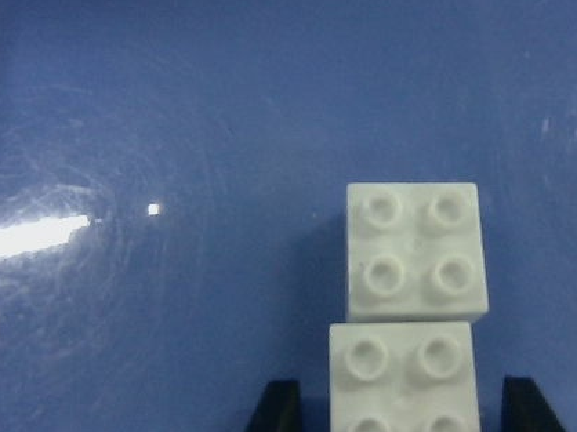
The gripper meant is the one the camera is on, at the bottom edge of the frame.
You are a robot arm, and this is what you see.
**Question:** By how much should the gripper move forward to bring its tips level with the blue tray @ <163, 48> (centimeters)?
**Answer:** Roughly 4.2 cm.

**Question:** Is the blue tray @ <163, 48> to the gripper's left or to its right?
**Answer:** left

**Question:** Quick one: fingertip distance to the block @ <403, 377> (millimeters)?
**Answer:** Close to 27 mm.

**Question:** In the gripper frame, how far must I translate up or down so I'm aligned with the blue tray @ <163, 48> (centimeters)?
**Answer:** Move the gripper 9.4 cm up.

